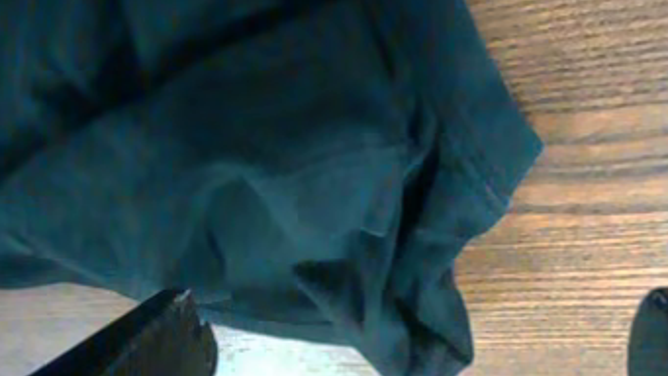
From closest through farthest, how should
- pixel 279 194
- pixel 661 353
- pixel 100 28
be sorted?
pixel 661 353 < pixel 279 194 < pixel 100 28

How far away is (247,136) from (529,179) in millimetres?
84

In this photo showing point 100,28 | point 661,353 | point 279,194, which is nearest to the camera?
point 661,353

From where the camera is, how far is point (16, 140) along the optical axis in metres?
0.248

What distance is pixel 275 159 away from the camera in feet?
0.616

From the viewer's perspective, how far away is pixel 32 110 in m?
0.241

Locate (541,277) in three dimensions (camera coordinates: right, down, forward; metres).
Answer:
(0.061, 0.026, 0.181)

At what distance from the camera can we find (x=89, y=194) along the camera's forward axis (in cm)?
23.2

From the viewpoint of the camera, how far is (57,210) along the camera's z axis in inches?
9.47

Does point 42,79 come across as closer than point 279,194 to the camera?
No

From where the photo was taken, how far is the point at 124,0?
21.0 cm

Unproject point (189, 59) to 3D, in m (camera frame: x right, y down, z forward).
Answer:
(-0.044, -0.040, 0.205)

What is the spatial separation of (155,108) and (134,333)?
0.140m

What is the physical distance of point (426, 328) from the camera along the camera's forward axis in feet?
0.643

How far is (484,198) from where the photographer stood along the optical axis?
0.176 m

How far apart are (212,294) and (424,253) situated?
0.079m

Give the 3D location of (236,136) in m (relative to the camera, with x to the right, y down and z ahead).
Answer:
(-0.028, -0.016, 0.196)

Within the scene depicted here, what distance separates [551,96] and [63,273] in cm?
20.1

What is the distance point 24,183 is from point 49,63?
0.149ft

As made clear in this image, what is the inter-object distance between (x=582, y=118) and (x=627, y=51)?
0.021 metres

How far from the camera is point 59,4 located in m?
0.223

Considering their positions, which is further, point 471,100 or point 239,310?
point 239,310
